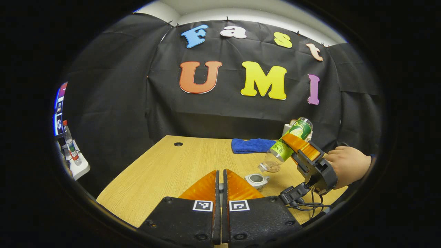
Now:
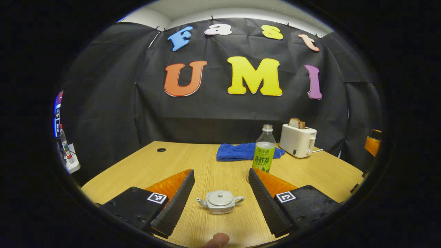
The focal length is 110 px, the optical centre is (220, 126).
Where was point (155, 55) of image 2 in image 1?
[168, 50]
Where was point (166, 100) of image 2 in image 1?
[180, 96]
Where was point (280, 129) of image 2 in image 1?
[282, 128]
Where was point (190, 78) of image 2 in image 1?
[205, 77]
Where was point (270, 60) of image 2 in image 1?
[279, 68]
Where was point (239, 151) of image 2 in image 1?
[250, 145]
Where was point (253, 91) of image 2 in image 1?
[262, 94]
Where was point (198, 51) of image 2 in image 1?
[214, 51]
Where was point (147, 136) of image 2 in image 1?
[158, 130]
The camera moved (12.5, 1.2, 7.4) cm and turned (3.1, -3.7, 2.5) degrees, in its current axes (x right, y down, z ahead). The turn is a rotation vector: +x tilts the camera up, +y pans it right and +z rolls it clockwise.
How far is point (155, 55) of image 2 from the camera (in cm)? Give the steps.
Same point in image 1: (168, 50)
Lens distortion: too large to triangulate
Depth by eye ≈ 59.8 cm
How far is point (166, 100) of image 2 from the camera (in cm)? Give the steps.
Same point in image 1: (180, 96)
Lens distortion: too large to triangulate
Depth by eye ≈ 65.1 cm
